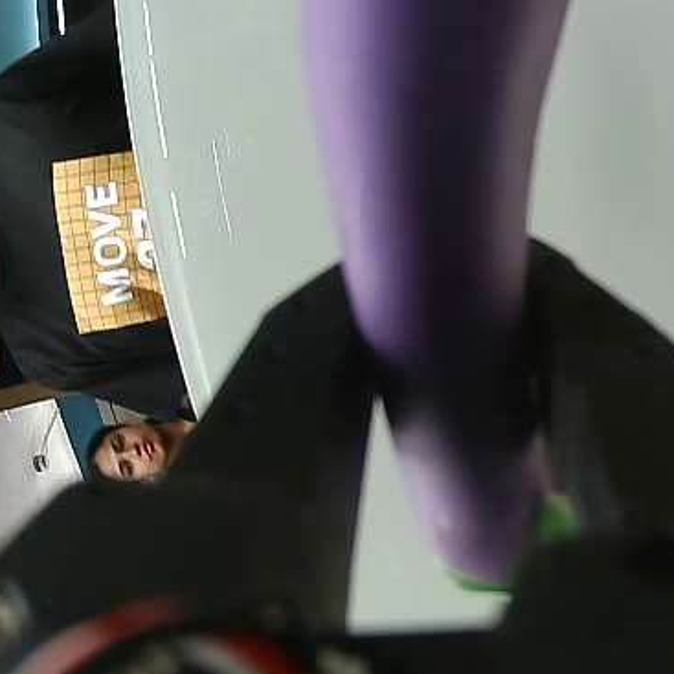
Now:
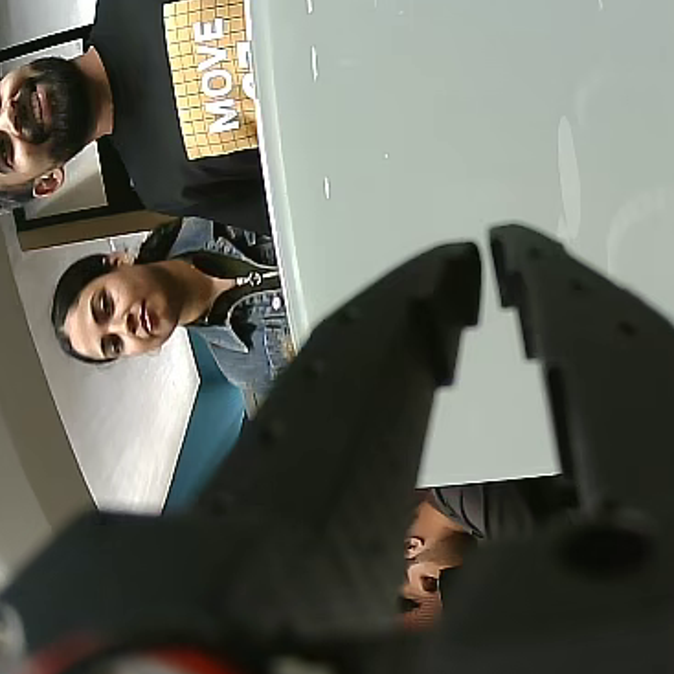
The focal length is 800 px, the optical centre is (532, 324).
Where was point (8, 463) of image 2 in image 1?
out of view
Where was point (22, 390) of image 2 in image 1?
out of view
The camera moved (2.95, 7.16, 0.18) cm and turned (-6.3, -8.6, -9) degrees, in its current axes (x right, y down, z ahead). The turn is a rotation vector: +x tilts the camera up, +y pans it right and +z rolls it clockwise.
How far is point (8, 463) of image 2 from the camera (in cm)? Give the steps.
Match in image 1: out of view, so can't triangulate
Estimated depth: about 281.6 cm
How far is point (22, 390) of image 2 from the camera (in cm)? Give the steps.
Match in image 1: out of view, so can't triangulate
Estimated depth: about 283.9 cm
